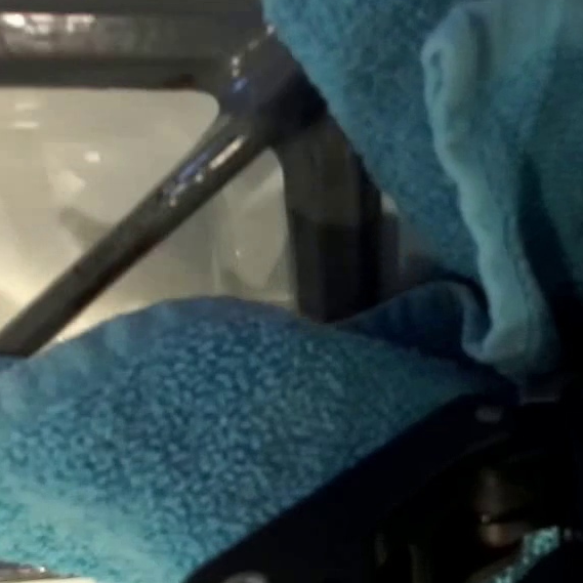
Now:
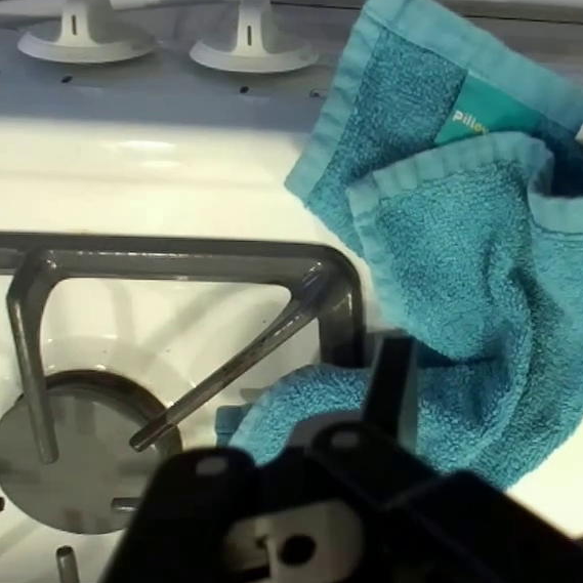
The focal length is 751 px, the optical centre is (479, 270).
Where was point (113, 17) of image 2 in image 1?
out of view
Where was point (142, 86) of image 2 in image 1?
out of view
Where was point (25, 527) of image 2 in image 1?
out of view
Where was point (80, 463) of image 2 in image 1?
out of view
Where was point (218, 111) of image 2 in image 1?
out of view
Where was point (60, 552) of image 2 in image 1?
out of view
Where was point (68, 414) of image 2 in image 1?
out of view
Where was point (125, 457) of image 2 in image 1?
out of view
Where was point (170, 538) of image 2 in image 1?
on the gripper
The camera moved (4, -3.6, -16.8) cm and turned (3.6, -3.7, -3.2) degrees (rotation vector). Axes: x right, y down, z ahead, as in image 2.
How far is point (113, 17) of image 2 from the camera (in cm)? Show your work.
In image 1: out of view, so can't triangulate
Depth by eye ≈ 34.5 cm
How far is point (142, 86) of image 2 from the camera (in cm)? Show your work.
In image 1: out of view, so can't triangulate
Depth by eye ≈ 32.4 cm
